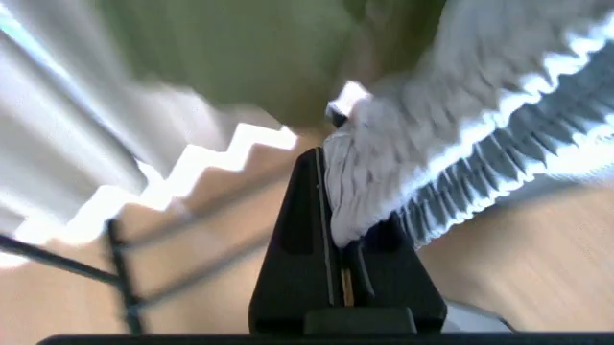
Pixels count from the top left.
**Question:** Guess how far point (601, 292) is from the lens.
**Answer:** 78 centimeters

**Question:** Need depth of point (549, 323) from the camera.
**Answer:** 74 centimeters

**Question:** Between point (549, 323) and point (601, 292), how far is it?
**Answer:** 17 centimeters

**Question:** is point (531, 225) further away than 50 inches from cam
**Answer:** No

